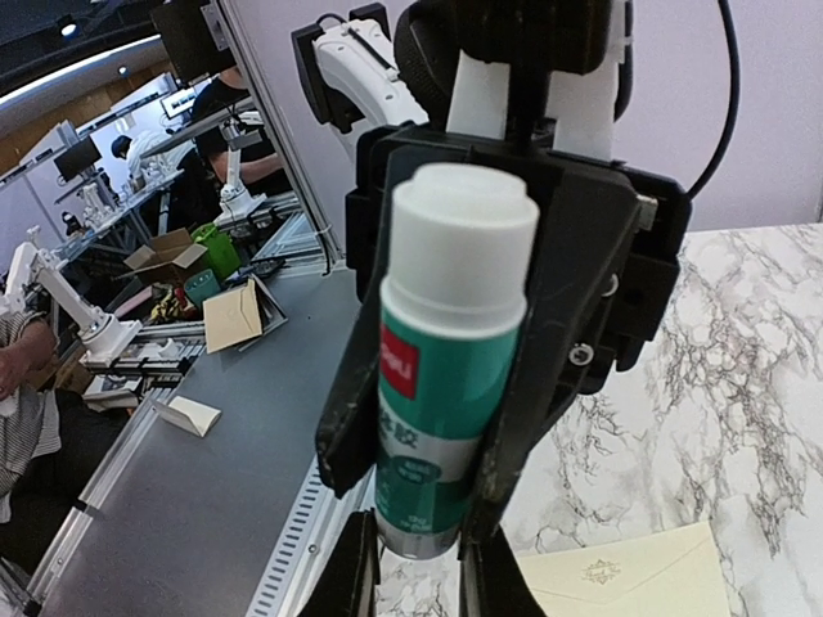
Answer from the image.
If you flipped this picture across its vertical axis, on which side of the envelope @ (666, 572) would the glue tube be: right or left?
Right.
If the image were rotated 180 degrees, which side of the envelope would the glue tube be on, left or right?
Right.
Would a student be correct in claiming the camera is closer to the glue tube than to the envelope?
Yes.
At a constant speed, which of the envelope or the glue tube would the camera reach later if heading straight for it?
The envelope.
